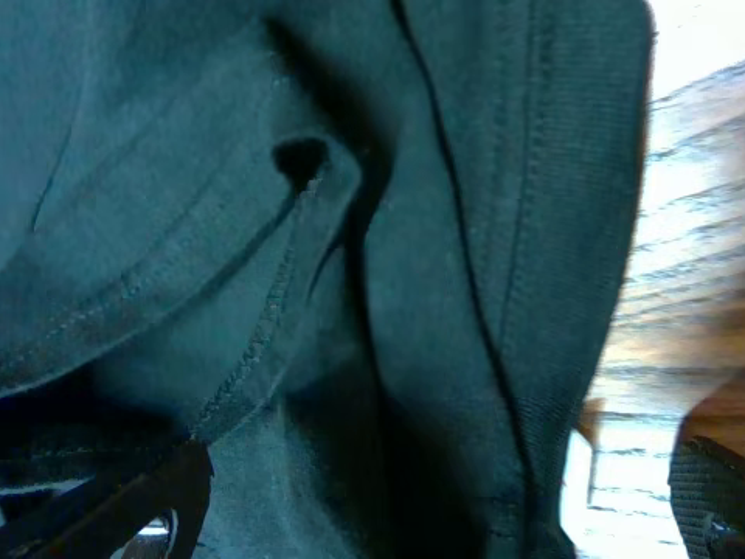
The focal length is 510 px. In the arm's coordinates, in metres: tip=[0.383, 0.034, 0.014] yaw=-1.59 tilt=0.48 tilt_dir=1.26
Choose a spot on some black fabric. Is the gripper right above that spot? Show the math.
Black fabric: pixel (294, 194)
Spot straight below the gripper: (475, 415)
Error right in the image: about -0.040 m
Error up in the image: about 0.047 m
Image right, in the arm's axes = (cos(yaw), sin(yaw)) = (cos(-1.59), sin(-1.59)) = (-0.019, -1.000)
Image up, in the arm's axes = (-sin(yaw), cos(yaw)) = (1.000, -0.019)
Move = error right * image right + error up * image up = -0.040 * (-0.019, -1.000) + 0.047 * (1.000, -0.019) = (0.048, 0.039) m
Target = tip + move = (0.383, 0.034) + (0.048, 0.039) = (0.431, 0.073) m
Length of the move = sqrt(0.048^2 + 0.039^2) = 0.062 m
Lined up (within 0.02 m)? 0.062 >= 0.02, so no
